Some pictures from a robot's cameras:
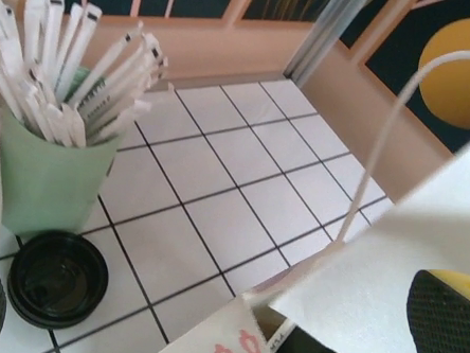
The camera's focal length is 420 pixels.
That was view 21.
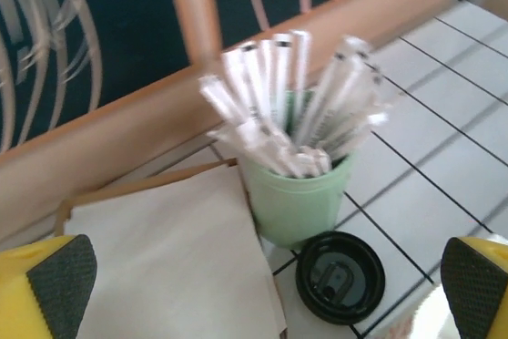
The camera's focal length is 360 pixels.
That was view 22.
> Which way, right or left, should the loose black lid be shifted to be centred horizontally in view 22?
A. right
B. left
B.
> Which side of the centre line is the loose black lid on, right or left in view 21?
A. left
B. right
A.
